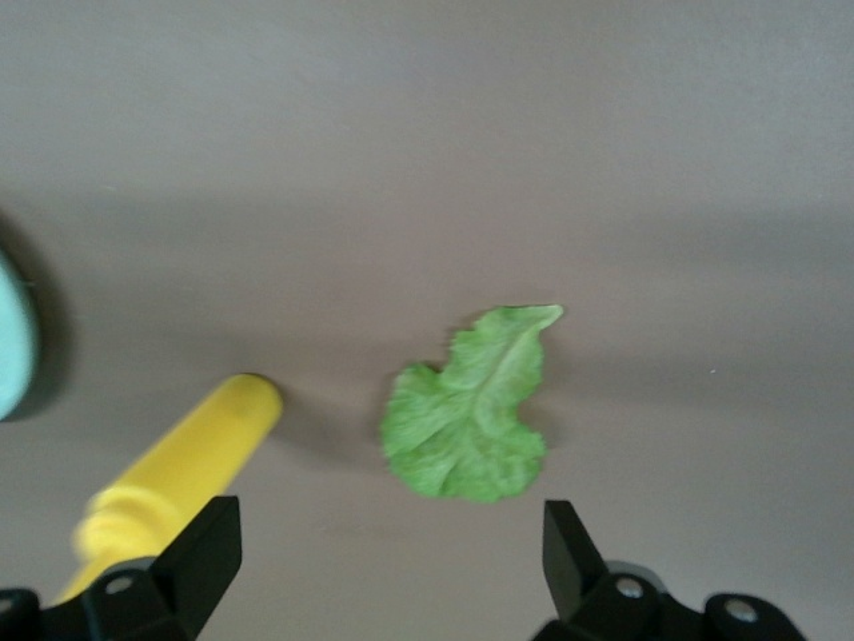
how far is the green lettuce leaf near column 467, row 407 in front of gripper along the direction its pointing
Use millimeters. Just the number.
180
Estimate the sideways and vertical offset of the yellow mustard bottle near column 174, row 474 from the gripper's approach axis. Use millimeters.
123 left and 33 down
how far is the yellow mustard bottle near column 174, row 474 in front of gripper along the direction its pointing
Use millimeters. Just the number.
105
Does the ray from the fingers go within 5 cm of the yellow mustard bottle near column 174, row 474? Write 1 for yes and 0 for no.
0
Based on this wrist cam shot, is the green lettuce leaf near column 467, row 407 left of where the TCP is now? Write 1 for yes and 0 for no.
0
